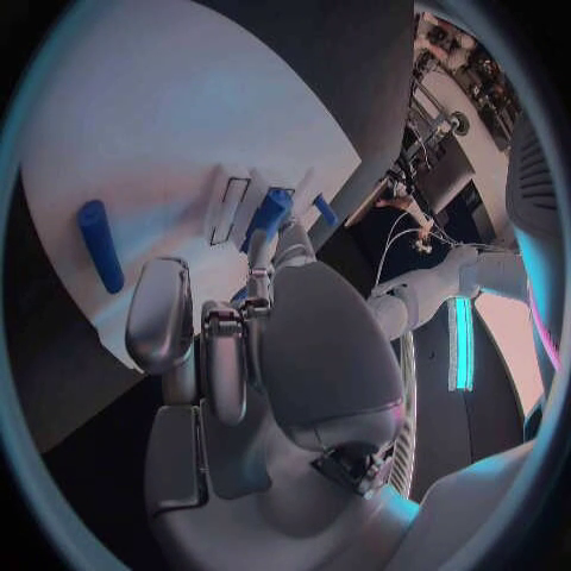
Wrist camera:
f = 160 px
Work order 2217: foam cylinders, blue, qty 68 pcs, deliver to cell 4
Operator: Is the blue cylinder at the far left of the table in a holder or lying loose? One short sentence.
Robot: It's out on the table by itself, not in a holder.
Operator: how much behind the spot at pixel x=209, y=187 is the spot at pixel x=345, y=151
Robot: About 8.6 cm
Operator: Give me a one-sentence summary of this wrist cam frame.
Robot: A grey robot hand reaches over a white table with blue cylindrical pieces and white holders on it, with another robot arm and some cluttered equipment off to the right.
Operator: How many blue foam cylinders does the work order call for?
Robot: 68 pcs
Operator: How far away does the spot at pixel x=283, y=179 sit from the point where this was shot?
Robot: About 14.5 cm
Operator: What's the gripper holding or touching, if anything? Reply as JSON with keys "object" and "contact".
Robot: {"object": "blue cylindrical piece", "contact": "appears to be touching or gripping it at the fingertips"}
